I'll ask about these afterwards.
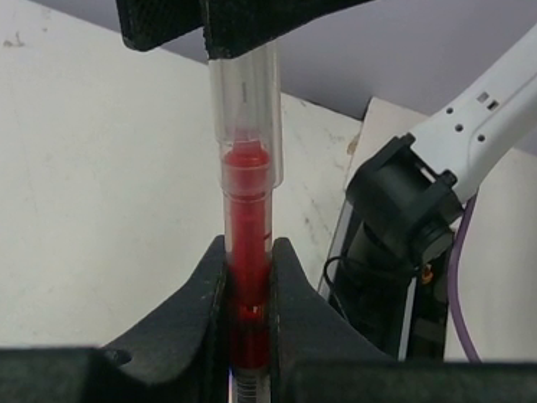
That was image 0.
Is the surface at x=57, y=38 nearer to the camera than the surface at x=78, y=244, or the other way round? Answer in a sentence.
The surface at x=78, y=244 is closest.

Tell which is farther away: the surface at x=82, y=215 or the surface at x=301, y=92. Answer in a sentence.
The surface at x=301, y=92 lies farther out.

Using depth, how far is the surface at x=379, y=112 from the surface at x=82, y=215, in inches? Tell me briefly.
Best guess: 15.5 in.

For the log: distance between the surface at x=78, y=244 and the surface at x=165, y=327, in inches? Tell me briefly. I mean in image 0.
Straight line: 17.4 in.

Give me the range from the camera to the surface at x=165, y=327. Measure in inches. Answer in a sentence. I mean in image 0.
The surface at x=165, y=327 sits about 3.6 in away.

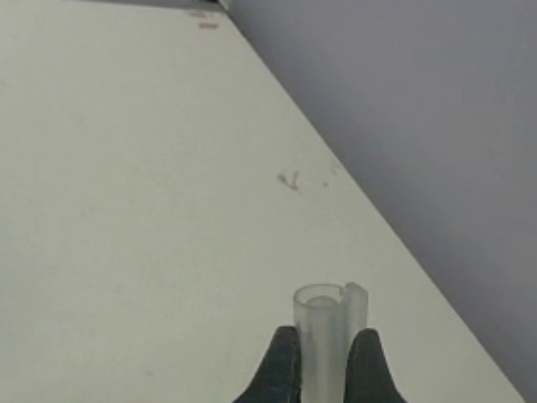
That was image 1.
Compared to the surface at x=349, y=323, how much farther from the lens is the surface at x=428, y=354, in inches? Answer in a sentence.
That's about 21.3 in.

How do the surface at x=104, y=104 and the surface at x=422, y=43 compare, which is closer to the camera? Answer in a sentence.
The surface at x=104, y=104 sits closer.

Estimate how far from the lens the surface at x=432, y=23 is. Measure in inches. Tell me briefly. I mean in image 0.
Looks like 26.0 in.

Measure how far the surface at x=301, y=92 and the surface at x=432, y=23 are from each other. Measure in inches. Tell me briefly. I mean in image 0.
Roughly 7.8 in.

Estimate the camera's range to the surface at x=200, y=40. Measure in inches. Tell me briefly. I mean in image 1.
33.8 in.

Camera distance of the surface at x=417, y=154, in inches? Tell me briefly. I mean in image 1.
32.3 in or so.

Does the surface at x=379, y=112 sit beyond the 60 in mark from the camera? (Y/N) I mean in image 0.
N

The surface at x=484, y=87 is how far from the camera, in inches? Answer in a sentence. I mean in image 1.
Its depth is about 29.9 in.

